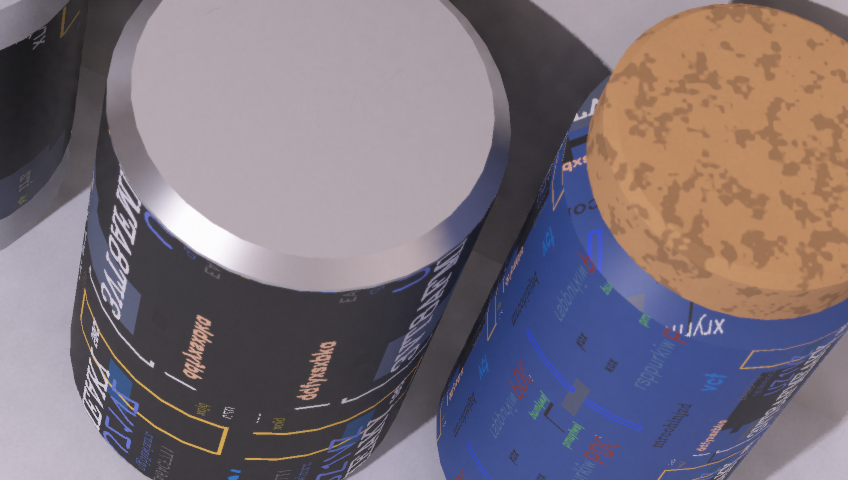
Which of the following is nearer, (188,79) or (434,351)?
(188,79)

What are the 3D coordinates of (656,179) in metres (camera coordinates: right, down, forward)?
(0.039, -0.010, 0.388)

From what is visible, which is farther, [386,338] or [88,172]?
[88,172]

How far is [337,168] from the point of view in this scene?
0.410m

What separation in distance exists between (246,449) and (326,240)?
0.248 ft

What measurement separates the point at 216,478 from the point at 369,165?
9.6 cm

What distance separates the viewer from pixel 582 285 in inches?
16.07

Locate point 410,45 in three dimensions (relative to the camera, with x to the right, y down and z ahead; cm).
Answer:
(-0.2, -3.6, 42.5)

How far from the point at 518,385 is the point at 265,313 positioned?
0.200ft

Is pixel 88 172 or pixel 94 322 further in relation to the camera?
pixel 88 172

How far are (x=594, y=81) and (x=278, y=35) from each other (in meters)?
0.076

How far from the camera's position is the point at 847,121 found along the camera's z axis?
0.401m

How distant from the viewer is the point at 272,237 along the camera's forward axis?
15.77 inches

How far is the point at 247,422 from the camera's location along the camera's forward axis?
1.482 ft

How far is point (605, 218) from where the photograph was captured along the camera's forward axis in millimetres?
397

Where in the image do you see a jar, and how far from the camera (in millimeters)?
[668, 263], 388 millimeters

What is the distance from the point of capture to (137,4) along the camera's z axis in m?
0.509

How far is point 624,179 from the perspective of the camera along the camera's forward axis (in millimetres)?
388
